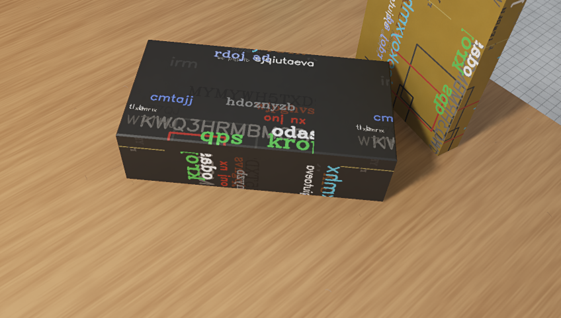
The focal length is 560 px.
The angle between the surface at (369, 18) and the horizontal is 90°.
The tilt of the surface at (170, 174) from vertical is 0°.
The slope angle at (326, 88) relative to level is 0°.
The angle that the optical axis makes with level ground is 51°.
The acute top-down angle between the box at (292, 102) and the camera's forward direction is 90°.
